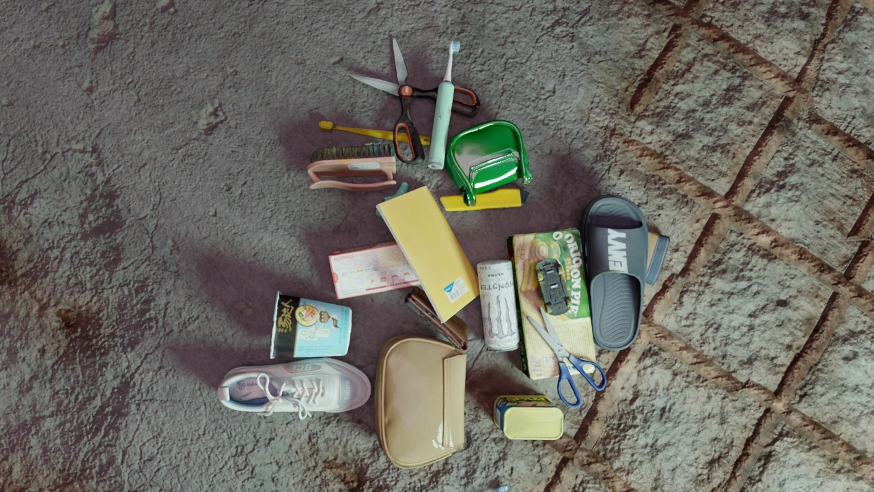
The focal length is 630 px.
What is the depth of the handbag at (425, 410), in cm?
101.0
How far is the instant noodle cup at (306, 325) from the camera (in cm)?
100.1
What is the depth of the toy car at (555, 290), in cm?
99.3
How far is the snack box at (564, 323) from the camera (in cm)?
104.4
